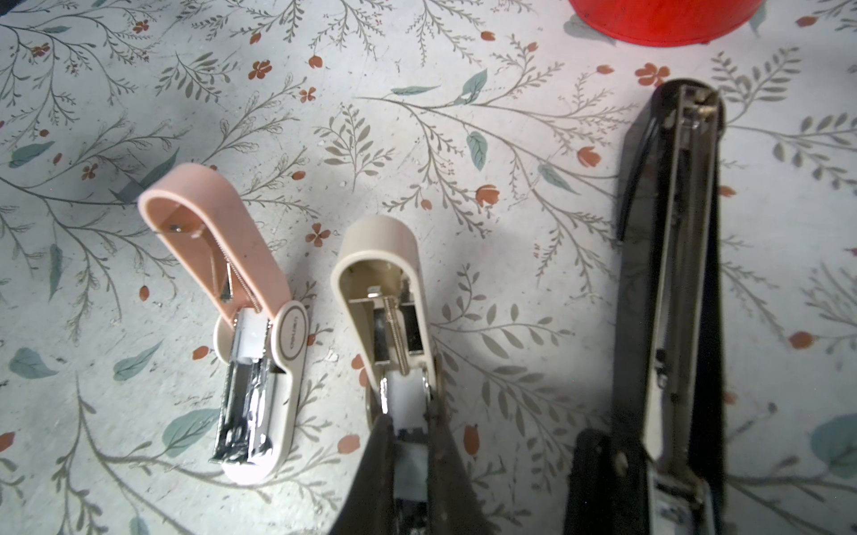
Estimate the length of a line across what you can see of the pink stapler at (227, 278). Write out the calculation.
True span ≈ 10.7 cm
Endpoints: (195, 164), (281, 463)
Apparent span = √((281 - 195)² + (463 - 164)²) = 311 px
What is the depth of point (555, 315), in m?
0.128
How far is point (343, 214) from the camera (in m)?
0.158
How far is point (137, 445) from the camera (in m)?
0.133
